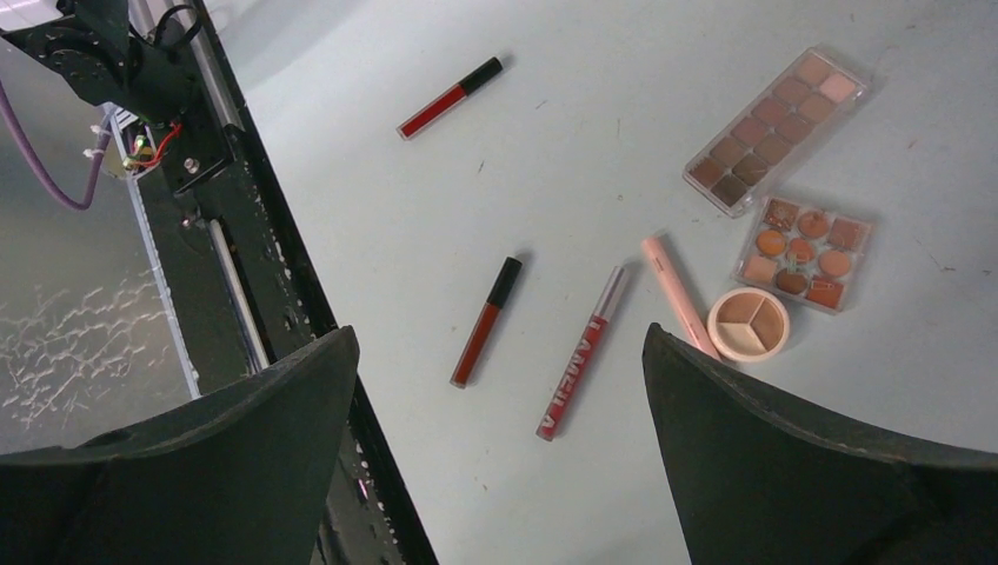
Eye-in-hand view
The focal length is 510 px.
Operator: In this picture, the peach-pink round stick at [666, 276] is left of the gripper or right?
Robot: right
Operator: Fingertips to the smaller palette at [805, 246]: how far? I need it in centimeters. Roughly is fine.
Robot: 28 centimeters
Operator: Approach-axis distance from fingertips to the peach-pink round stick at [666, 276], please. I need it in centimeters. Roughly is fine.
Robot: 14 centimeters
